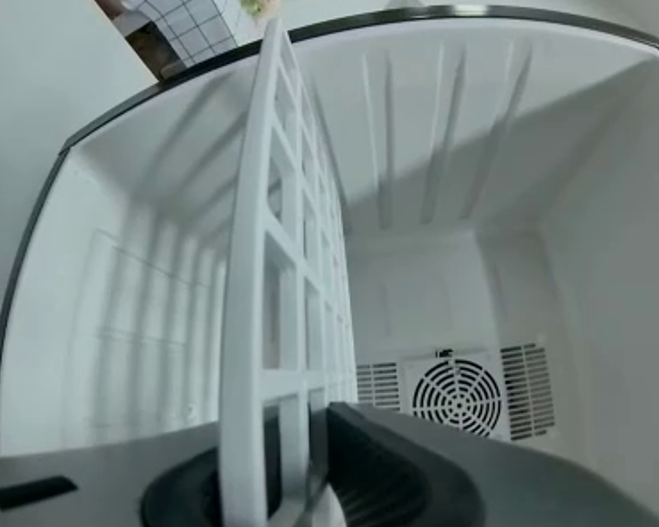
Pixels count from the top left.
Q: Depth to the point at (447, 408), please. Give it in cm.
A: About 21.9 cm.
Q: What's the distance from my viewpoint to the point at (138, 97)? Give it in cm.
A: About 13.0 cm.
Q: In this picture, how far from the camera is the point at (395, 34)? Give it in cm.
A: About 10.8 cm.
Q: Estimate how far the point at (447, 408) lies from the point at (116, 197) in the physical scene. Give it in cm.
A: About 33.5 cm.
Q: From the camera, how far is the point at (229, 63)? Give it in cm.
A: About 11.9 cm.
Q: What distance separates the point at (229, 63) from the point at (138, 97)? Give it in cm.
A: About 6.5 cm.
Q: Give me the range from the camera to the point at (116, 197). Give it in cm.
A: About 17.6 cm.
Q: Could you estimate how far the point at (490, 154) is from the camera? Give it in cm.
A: About 18.0 cm.
